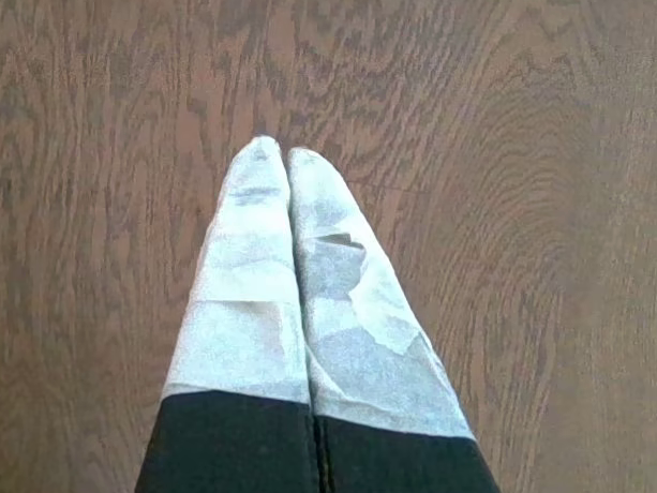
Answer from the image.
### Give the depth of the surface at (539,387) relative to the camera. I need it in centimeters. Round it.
~65 cm

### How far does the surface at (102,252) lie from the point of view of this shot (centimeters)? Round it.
~57 cm

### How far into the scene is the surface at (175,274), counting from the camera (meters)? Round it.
~0.58 m

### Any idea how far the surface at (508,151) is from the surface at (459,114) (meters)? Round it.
~0.05 m

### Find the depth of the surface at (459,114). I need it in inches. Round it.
~24 in

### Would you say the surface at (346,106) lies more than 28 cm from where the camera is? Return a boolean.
true

